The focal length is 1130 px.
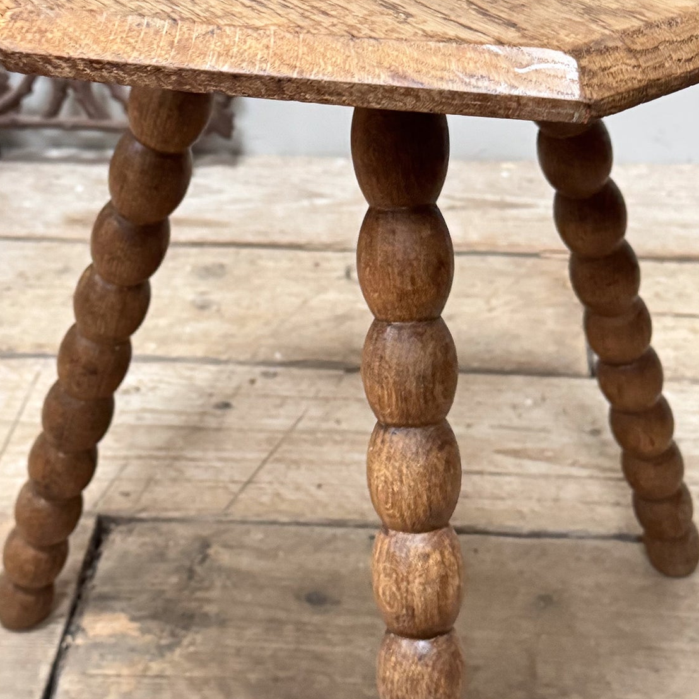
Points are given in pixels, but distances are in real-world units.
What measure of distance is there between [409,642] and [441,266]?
0.18 metres

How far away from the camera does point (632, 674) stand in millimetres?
771

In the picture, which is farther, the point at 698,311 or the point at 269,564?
the point at 698,311

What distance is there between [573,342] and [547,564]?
0.29m

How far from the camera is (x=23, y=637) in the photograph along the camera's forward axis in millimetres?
811

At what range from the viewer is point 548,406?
39.6 inches

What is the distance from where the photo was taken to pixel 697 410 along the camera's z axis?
1.00 meters

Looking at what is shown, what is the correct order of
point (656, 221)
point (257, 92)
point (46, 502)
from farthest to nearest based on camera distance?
point (656, 221), point (46, 502), point (257, 92)

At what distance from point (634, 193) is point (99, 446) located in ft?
2.31

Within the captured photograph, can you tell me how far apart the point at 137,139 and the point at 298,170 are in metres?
0.72

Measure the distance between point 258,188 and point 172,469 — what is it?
1.64 ft

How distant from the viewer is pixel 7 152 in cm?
143

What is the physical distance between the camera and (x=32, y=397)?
1026 mm

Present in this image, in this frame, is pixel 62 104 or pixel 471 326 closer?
pixel 471 326

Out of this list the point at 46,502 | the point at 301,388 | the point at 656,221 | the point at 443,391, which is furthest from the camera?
the point at 656,221

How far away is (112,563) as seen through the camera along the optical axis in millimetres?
864

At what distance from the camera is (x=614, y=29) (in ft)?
1.21

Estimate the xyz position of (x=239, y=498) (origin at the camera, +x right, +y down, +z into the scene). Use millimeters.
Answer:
(-89, 120, 915)

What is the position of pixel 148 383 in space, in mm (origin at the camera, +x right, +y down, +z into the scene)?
(-186, 31, 1045)

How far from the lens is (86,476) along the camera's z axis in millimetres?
771

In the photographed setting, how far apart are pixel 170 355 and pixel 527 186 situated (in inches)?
19.7

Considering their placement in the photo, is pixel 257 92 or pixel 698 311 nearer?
pixel 257 92

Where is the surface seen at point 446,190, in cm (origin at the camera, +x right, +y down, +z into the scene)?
(12, -19, 133)
